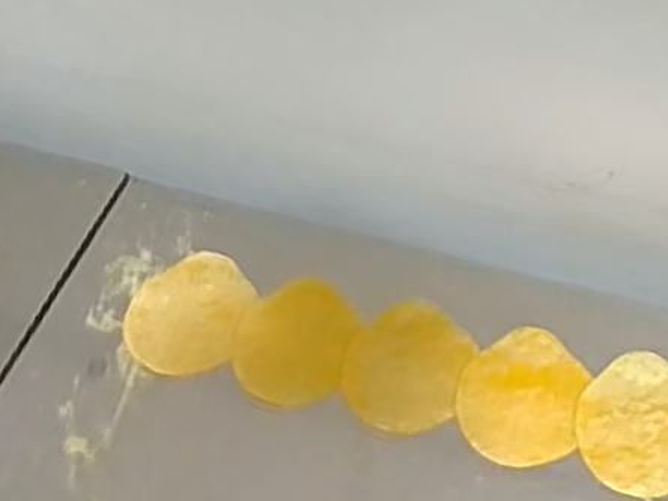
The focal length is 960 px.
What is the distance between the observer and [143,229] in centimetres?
66.2

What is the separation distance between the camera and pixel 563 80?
0.592m

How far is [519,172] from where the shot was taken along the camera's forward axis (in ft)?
2.019

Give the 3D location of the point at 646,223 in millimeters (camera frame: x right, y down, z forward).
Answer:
(192, -16, 579)

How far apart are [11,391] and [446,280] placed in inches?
10.92

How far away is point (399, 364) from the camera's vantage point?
589mm

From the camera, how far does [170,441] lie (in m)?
0.574

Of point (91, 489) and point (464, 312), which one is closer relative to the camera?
point (91, 489)

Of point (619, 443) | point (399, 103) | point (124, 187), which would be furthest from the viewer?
point (124, 187)

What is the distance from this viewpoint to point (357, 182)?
2.120 feet

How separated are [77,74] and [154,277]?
0.538 feet

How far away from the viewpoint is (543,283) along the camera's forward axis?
618mm

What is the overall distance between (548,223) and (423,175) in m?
0.088

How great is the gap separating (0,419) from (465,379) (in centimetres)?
27.6

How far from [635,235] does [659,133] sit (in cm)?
6.5

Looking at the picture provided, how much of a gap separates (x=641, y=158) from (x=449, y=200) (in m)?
0.129

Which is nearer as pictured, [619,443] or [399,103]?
[619,443]

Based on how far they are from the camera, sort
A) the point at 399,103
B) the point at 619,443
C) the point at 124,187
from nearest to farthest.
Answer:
the point at 619,443 < the point at 399,103 < the point at 124,187

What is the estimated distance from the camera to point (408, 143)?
24.94 inches

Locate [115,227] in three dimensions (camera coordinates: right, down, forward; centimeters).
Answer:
(-14.7, -1.6, 66.6)

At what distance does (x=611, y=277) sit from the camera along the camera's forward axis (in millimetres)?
596

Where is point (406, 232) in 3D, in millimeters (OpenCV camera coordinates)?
(49, -12, 645)
